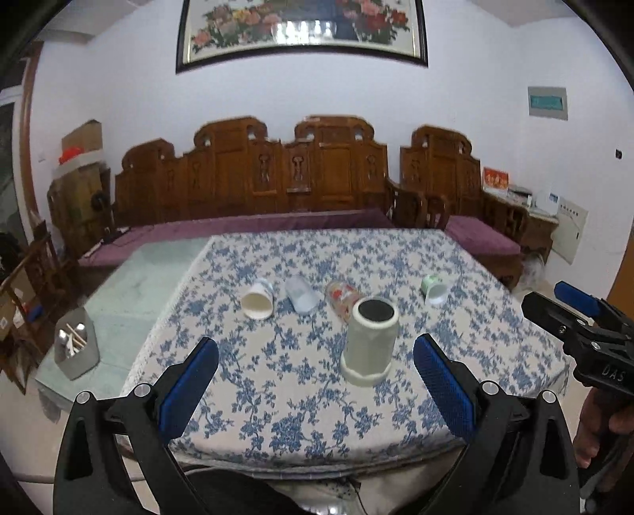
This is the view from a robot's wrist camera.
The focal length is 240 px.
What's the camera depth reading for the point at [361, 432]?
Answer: I'd say 29.7 cm.
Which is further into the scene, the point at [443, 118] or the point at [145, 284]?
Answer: The point at [443, 118] is more distant.
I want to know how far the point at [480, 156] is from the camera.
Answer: About 145.9 cm.
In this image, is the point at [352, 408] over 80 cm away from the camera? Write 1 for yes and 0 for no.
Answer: 0
